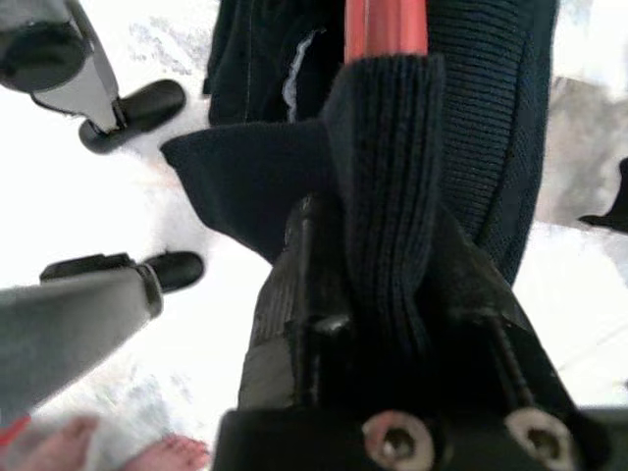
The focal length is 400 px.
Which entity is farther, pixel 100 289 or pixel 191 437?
pixel 191 437

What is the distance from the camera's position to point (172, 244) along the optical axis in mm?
690

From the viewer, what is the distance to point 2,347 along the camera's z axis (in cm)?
19.7

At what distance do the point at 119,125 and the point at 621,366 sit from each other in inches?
44.03

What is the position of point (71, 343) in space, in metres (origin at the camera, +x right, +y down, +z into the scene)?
(-0.153, 0.071, 0.248)

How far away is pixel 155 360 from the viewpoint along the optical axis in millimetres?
689

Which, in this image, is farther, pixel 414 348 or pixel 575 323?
pixel 575 323

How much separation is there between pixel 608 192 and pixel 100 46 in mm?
971

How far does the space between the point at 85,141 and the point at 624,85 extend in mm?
1073

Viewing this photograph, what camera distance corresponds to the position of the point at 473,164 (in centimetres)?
9.1

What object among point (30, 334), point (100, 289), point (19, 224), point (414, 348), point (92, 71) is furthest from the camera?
point (19, 224)

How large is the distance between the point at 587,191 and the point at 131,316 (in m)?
0.910

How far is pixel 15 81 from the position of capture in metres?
0.344

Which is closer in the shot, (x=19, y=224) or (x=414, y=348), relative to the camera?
(x=414, y=348)

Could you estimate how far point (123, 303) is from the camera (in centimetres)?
32.9

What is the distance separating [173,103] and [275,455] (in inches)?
27.50

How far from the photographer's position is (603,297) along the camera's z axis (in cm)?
85.5

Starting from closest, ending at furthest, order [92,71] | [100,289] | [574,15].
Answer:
[100,289] → [92,71] → [574,15]

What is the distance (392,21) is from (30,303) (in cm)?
24.9

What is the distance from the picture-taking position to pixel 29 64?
1.115ft

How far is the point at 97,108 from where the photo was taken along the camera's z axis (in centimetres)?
48.7

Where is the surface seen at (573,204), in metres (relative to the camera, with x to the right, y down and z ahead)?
(0.555, -0.057, 0.836)

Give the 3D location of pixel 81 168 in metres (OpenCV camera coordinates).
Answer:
(-0.393, -0.107, 0.667)
